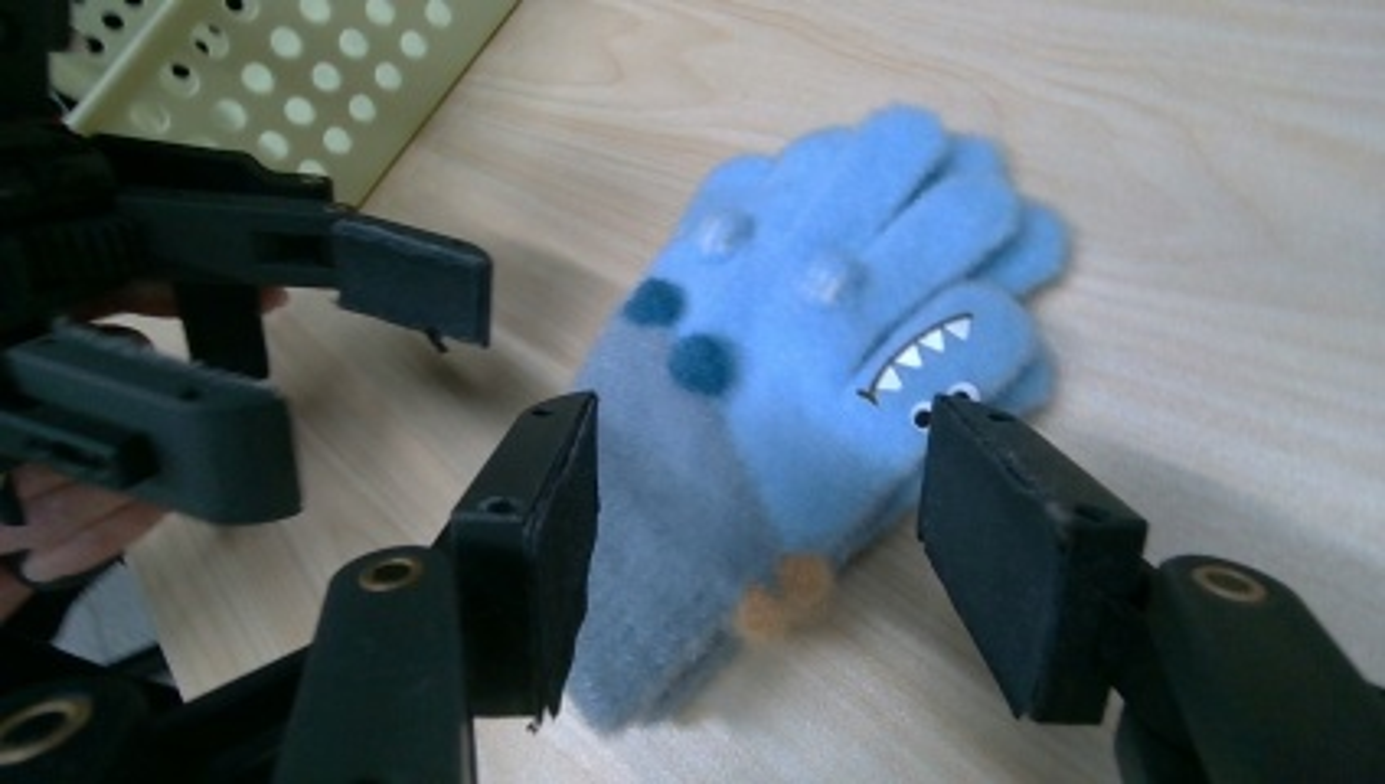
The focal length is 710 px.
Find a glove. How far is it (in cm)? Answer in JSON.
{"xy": [818, 393], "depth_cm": 13.3}
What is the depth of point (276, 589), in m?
0.213
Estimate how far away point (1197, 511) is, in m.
0.114
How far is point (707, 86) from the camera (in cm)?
21.0
